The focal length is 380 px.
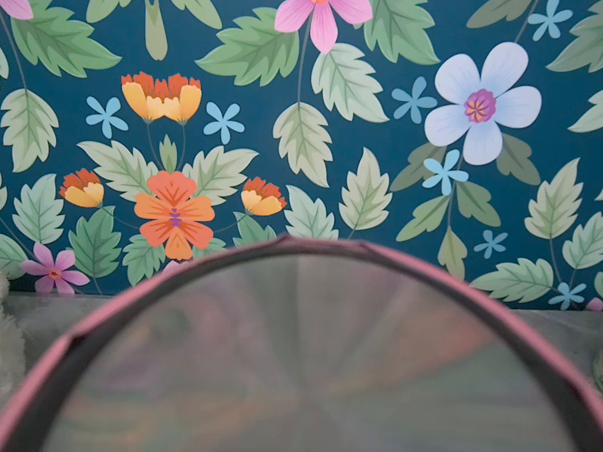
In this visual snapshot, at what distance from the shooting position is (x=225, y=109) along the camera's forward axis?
29.0cm

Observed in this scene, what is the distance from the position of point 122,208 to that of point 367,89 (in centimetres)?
22.9

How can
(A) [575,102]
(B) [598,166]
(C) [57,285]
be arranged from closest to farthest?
(A) [575,102] < (B) [598,166] < (C) [57,285]

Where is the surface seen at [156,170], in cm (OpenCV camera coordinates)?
(-12.2, -4.5, 31.8)

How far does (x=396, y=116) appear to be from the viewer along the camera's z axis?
0.966ft

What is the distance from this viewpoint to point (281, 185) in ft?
1.06

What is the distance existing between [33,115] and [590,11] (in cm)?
41.5

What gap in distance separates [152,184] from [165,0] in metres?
0.14

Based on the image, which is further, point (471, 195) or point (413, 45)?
point (471, 195)

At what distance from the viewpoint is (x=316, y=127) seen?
0.30m

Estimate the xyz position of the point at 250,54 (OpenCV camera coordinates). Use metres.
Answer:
(-0.037, -0.117, 0.270)

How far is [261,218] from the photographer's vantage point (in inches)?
13.38

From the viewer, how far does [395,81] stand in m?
0.28

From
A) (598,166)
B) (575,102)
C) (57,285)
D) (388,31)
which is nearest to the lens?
(388,31)

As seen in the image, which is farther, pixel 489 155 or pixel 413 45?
pixel 489 155

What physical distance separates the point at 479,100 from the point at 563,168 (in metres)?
0.10

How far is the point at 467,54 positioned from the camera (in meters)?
0.27

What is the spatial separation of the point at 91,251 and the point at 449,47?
345mm

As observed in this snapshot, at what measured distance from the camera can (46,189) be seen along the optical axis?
324 mm

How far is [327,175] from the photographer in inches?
12.55

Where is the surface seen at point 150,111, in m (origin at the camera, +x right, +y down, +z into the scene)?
(-0.118, -0.085, 0.292)

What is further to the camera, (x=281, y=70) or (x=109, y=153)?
(x=109, y=153)

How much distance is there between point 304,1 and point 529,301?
0.33 m
